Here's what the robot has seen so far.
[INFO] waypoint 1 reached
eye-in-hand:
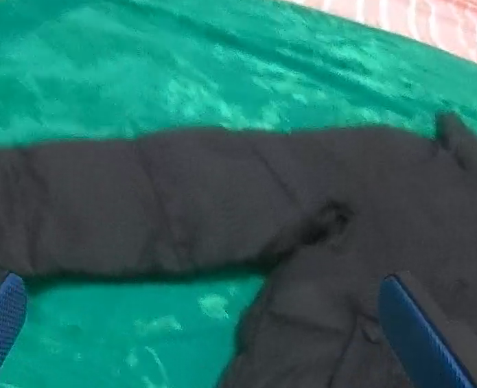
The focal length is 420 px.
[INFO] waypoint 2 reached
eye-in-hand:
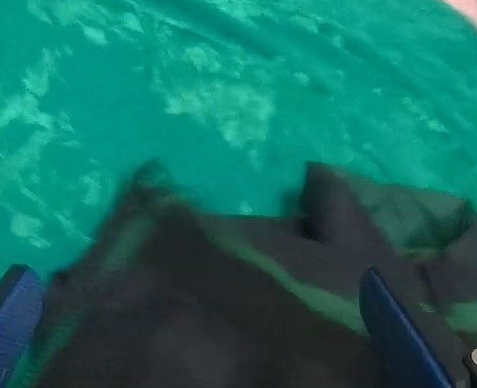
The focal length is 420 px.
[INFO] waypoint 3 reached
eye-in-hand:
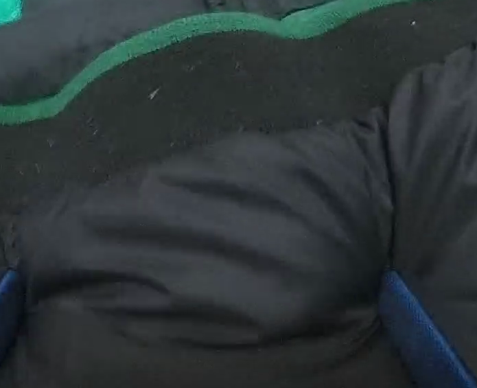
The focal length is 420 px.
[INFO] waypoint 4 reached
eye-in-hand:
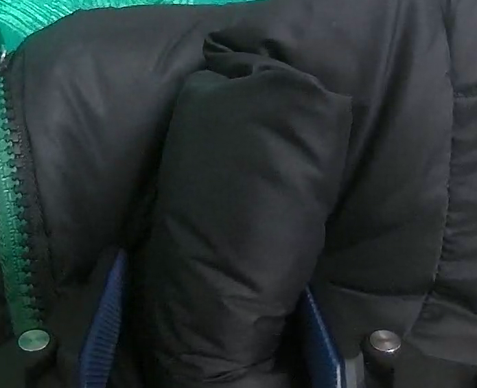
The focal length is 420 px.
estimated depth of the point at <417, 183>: 119 mm
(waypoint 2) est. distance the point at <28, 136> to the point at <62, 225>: 72 mm
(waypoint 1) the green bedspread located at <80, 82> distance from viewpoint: 511 mm
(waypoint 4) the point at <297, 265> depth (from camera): 93 mm
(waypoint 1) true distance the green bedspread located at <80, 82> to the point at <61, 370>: 397 mm
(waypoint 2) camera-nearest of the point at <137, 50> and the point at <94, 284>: The point at <94, 284>
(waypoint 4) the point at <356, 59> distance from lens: 112 mm
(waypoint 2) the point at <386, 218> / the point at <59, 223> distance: 267 mm
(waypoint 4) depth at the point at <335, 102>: 92 mm
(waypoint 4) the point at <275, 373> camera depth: 93 mm
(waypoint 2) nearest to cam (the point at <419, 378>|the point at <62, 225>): The point at <419, 378>
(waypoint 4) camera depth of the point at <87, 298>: 88 mm
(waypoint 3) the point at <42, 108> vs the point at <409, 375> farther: The point at <42, 108>
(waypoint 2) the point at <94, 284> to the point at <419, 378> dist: 187 mm
